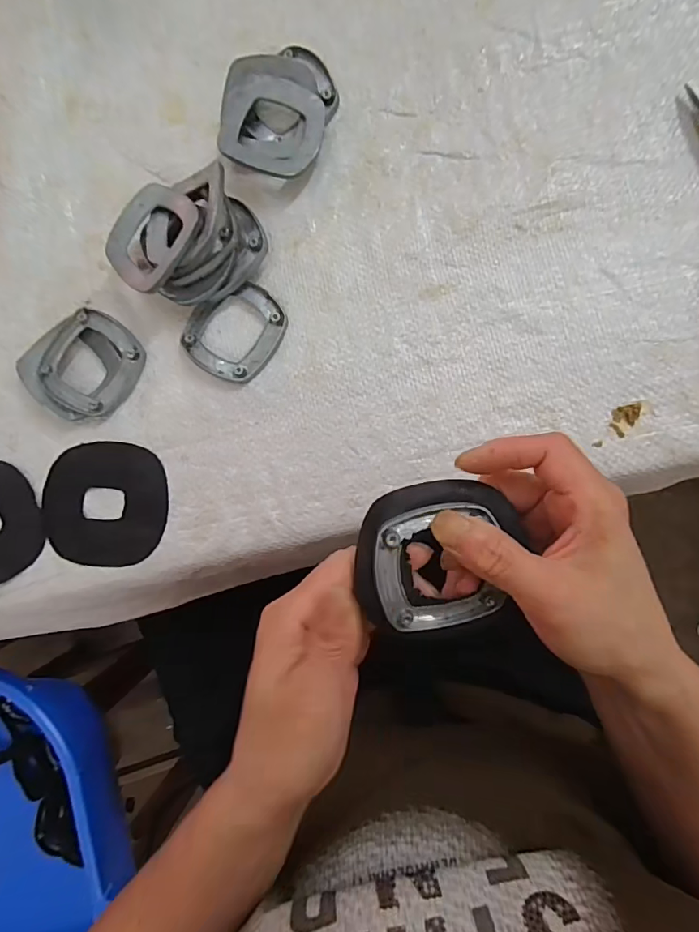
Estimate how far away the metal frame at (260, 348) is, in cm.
28.9
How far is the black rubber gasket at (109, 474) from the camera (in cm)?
29.3
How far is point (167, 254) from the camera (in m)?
0.276
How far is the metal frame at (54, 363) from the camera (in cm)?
29.5
